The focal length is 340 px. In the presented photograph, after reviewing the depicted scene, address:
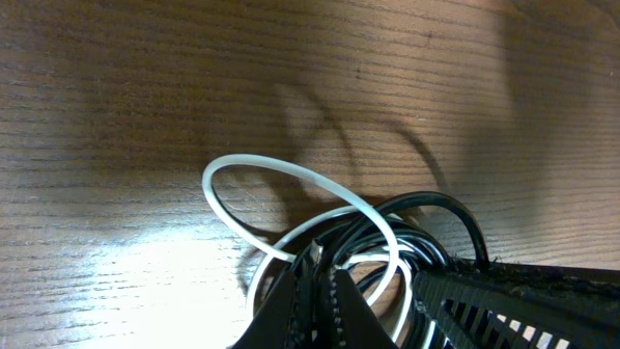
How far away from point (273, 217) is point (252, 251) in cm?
1.6

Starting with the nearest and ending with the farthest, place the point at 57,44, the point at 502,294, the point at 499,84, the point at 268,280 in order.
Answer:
the point at 57,44 → the point at 502,294 → the point at 268,280 → the point at 499,84

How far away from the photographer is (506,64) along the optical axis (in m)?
0.164

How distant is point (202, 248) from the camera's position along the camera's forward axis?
0.410 ft

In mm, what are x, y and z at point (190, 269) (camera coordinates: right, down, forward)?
(-44, 35, 125)

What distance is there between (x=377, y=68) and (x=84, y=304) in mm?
137

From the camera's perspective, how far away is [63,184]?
0.341 feet

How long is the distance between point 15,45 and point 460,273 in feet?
0.559

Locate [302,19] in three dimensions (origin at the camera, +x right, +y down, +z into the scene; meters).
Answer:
(-0.003, -0.056, 0.121)

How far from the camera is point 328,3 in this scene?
123 millimetres

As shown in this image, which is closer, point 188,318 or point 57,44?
point 57,44

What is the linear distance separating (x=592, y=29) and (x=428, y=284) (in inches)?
6.72

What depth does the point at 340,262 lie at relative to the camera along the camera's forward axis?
0.450ft

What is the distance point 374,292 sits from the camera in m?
0.152

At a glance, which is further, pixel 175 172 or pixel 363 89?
pixel 363 89

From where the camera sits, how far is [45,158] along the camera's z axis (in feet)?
0.330

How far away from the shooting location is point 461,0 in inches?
5.72

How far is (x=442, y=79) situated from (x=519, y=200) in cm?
9.3

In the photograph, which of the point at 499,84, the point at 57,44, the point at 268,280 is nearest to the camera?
the point at 57,44

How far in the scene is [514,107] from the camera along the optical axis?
6.77 inches

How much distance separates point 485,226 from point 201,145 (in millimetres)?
155

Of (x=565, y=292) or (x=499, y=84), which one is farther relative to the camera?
(x=499, y=84)

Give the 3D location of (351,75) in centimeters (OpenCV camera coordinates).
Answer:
(1.7, -3.9, 13.3)
